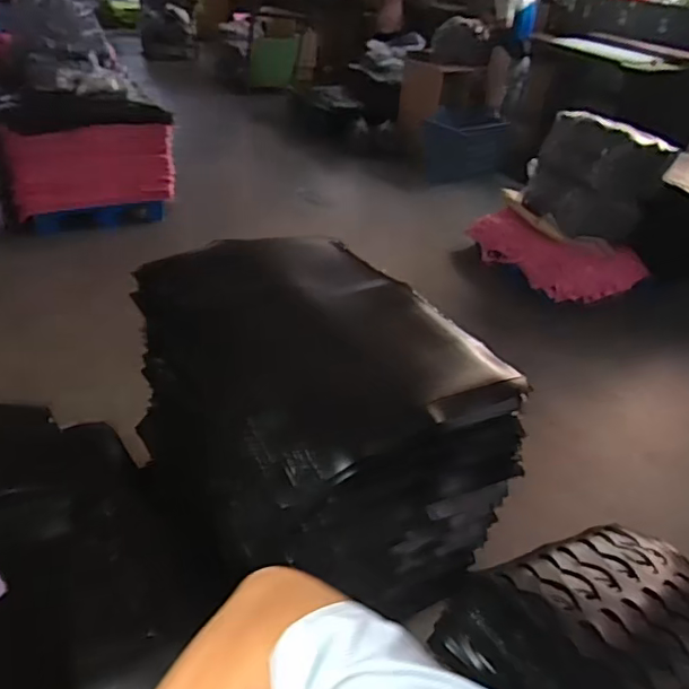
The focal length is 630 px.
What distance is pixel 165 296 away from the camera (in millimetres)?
1738

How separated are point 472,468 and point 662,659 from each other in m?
0.604

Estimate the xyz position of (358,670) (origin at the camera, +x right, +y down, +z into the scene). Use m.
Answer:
(0.007, 0.153, 0.279)

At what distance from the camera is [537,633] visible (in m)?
1.400

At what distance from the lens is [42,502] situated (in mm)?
1470

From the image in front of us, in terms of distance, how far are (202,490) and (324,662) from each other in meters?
1.528

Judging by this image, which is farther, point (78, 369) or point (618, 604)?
point (78, 369)

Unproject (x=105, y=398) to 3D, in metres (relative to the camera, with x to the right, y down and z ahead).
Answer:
(-0.851, 0.196, 2.205)

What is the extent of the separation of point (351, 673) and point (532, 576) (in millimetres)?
1441

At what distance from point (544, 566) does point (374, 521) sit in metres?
0.620

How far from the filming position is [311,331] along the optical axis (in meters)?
1.517

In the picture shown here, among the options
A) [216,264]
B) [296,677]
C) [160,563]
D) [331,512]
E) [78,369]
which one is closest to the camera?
[296,677]

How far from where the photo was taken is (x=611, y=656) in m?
1.352

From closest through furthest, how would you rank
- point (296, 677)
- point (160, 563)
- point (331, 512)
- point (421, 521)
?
1. point (296, 677)
2. point (331, 512)
3. point (421, 521)
4. point (160, 563)

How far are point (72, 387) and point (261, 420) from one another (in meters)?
1.273

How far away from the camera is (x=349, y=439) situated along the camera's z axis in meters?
1.284

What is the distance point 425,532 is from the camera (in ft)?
4.593

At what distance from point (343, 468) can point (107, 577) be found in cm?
65.5

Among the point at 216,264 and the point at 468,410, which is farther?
the point at 216,264

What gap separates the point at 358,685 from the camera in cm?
27.6

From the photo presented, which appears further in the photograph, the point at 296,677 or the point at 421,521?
the point at 421,521

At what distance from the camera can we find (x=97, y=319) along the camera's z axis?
2.389 metres

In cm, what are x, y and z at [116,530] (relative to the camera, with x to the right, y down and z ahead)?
(-55.4, 45.4, 147.0)
